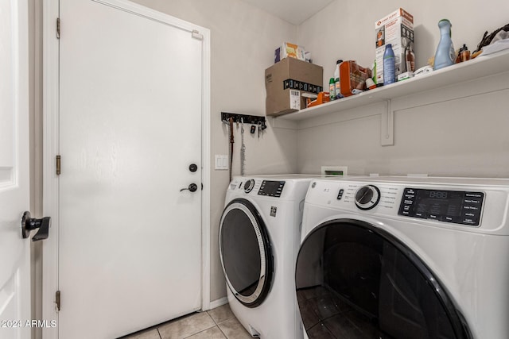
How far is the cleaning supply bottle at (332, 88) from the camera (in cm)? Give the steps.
Edges: (332, 77), (332, 100)
Physical span: about 16.3 cm
Span in the image = 100 - 77 = 23 px
Focal length: about 230 px
Depth = focal length * physical span / span in the image = 230 * 16.3 / 23 = 163.0 cm
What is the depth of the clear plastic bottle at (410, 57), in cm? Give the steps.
Edges: (409, 42), (410, 71)
Physical span: about 16.6 cm
Span in the image = sqrt((410 - 409)^2 + (71 - 42)^2) = 29 px
Depth = focal length * physical span / span in the image = 230 * 16.6 / 29 = 131.7 cm
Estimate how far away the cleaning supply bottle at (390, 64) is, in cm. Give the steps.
Edges: (388, 43), (389, 84)
Physical span: about 23.1 cm
Span in the image = sqrt((389 - 388)^2 + (84 - 43)^2) = 41 px
Depth = focal length * physical span / span in the image = 230 * 23.1 / 41 = 129.6 cm
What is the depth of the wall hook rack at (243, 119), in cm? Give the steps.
Edges: (220, 116), (265, 120)
Physical span: about 38.4 cm
Span in the image = sqrt((265 - 220)^2 + (120 - 116)^2) = 45 px
Depth = focal length * physical span / span in the image = 230 * 38.4 / 45 = 196.3 cm
